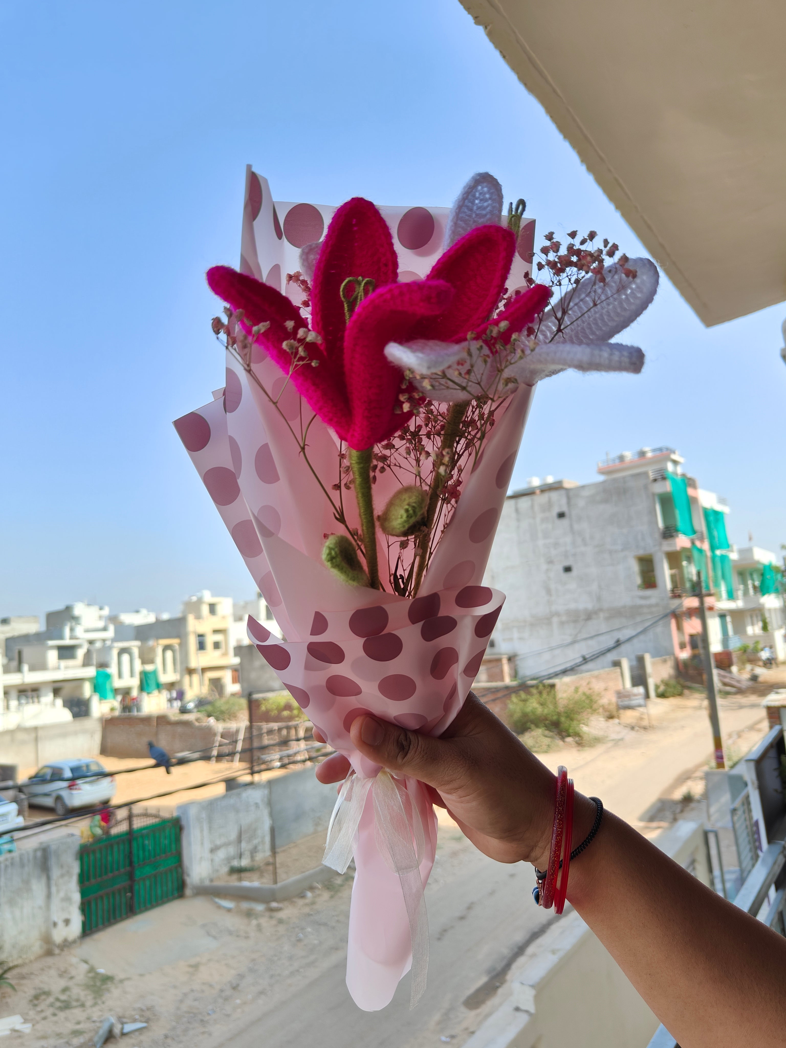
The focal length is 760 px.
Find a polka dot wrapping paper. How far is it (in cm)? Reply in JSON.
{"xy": [331, 611], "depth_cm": 33.5}
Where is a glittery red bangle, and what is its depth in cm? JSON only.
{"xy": [555, 839], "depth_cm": 36.4}
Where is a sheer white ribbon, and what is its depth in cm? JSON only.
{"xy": [391, 848], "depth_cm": 37.8}
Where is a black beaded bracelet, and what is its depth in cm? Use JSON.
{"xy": [581, 846], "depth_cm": 36.4}
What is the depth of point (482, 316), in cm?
31.1
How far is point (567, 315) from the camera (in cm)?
35.0
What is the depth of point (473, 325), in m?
0.312
